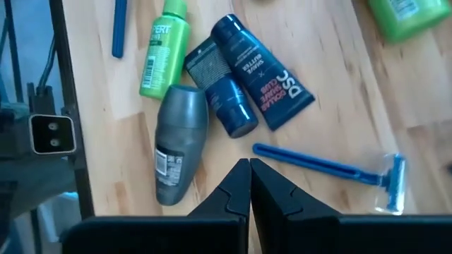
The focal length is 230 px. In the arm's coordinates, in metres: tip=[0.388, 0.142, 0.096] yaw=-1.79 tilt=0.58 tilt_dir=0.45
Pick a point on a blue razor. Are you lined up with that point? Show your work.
Blue razor: pixel (332, 171)
Going straight down, the gripper lands at: (282, 157)
Gap right in the image: about 0.039 m
Gap up in the image: about -0.011 m
Image right, in the arm's axes = (cos(yaw), sin(yaw)) = (cos(-1.79), sin(-1.79)) = (-0.217, -0.976)
Image up, in the arm's axes = (-sin(yaw), cos(yaw)) = (0.976, -0.217)
Move = gap right * image right + gap up * image up = 0.039 * (-0.217, -0.976) + (-0.011) * (0.976, -0.217) = (-0.019, -0.036) m
Target = tip + move = (0.388, 0.142) + (-0.019, -0.036) = (0.369, 0.106) m
Distance to move = sqrt((-0.019)^2 + (-0.036)^2) = 0.041 m
Lined up (within 0.02 m)? 0.041 >= 0.02, so no
